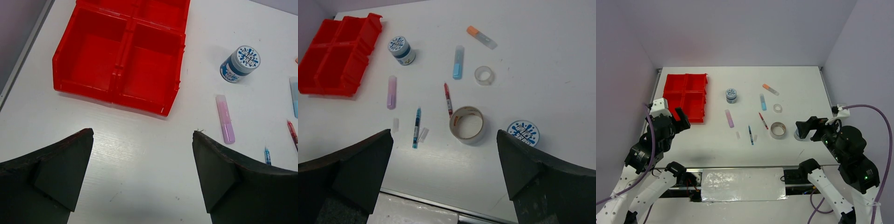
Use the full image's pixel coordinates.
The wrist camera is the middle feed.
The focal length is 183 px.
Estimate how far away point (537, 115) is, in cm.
43.5
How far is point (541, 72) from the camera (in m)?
0.47
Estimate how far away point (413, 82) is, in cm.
58.2
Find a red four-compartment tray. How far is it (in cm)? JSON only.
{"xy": [360, 70], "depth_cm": 63.8}
